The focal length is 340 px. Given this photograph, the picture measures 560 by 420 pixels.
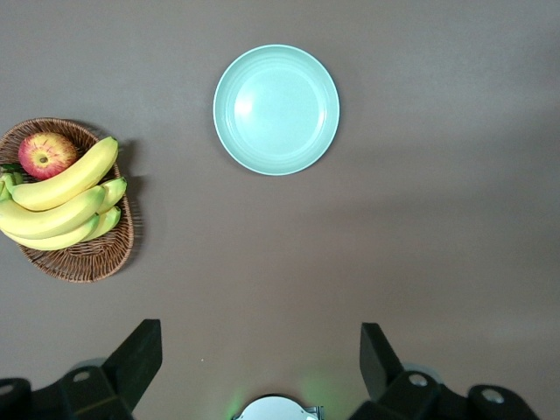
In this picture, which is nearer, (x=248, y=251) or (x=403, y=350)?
(x=248, y=251)

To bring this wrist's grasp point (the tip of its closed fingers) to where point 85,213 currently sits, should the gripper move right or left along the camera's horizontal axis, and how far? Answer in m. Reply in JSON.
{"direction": "left", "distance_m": 0.281}

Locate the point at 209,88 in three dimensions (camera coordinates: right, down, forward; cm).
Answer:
(-11.8, -20.1, 54.5)

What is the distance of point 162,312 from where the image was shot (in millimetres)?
644

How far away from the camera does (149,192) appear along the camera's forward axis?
0.585 m

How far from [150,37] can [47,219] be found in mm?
316

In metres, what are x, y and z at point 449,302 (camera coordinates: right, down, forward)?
(0.323, 0.172, 0.654)

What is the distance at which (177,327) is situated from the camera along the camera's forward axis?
0.653 m

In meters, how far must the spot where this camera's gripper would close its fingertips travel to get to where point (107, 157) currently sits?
0.448

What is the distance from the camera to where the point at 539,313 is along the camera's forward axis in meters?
0.666

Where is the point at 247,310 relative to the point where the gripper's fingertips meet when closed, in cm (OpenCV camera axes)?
(-5.8, 12.2, 48.3)

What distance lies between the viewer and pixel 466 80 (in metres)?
0.553

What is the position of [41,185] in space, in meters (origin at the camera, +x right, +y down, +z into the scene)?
(-0.357, -0.042, 0.497)

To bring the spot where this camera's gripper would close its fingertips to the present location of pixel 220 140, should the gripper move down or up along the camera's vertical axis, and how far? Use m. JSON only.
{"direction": "up", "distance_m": 0.179}

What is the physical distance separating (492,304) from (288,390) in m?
0.442

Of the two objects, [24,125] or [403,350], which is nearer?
[24,125]

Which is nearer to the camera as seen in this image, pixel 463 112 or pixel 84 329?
pixel 463 112

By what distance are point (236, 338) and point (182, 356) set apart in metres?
0.117

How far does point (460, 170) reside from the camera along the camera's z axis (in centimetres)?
59.0

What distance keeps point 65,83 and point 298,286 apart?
0.521 meters

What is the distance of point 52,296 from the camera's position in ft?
2.060

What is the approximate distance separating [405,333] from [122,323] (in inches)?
21.78

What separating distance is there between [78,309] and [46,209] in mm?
234

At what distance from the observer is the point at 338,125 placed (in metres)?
0.565

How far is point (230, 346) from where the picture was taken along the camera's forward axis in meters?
0.667
